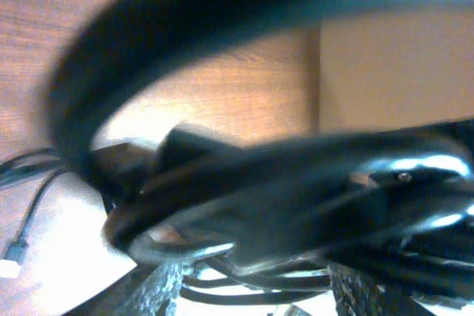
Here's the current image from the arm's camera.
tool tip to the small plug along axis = 5.7 inches
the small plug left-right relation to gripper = left
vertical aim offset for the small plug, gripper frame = down: 6.3 inches
